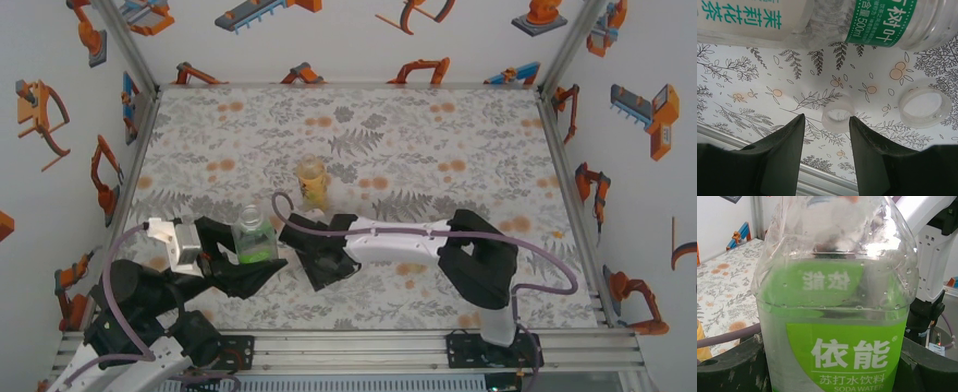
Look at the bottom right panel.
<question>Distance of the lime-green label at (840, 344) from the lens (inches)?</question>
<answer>The depth of the lime-green label at (840, 344) is 2.9 in.</answer>
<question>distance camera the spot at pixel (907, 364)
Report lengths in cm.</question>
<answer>Looking through the camera, the spot at pixel (907, 364) is about 7.7 cm away.</answer>
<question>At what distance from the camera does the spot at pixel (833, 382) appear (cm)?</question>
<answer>The distance from the camera to the spot at pixel (833, 382) is 7.9 cm.</answer>
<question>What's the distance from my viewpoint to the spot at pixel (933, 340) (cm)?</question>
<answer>The range from the camera to the spot at pixel (933, 340) is 59.7 cm.</answer>
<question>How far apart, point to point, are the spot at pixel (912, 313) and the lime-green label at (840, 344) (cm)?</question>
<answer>Measured point to point, the spot at pixel (912, 313) and the lime-green label at (840, 344) are 53.7 cm apart.</answer>
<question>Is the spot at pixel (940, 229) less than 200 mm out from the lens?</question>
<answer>no</answer>
